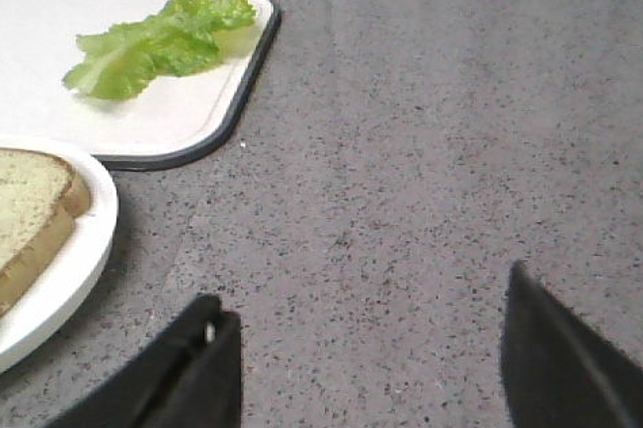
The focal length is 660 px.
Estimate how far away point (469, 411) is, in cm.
26.5
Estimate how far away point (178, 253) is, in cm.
34.0
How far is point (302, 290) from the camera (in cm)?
31.8
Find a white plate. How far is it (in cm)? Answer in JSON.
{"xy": [71, 275], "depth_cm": 32.0}
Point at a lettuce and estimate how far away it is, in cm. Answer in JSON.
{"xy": [173, 42], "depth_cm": 48.0}
